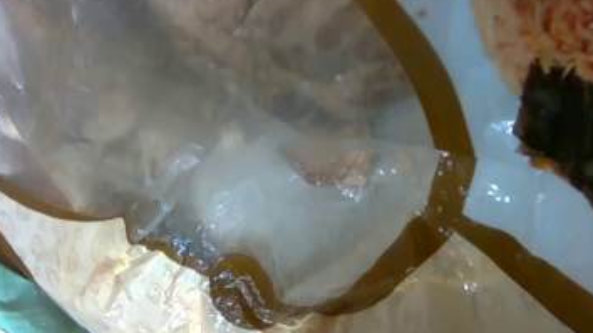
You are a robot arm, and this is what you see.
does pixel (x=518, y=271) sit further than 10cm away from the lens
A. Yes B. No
B
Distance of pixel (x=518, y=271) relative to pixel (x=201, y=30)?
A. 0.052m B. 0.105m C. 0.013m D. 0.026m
A
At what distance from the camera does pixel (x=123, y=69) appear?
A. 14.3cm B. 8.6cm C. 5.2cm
B
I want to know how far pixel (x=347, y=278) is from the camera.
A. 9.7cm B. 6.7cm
A
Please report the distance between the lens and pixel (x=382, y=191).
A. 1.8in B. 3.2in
B
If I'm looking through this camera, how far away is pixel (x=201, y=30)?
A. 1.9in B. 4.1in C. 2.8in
C
